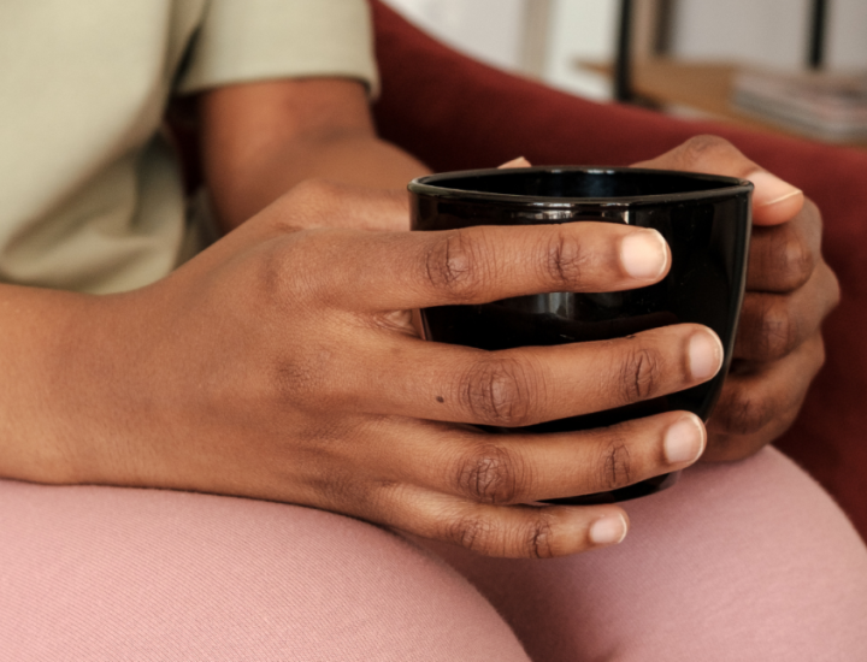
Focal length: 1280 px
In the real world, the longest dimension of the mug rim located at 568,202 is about 3.7 inches.
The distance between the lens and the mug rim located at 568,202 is 12.9 inches.
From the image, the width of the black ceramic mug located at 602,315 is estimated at 3.6 inches.
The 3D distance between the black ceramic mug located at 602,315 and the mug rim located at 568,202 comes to 1.3 inches.
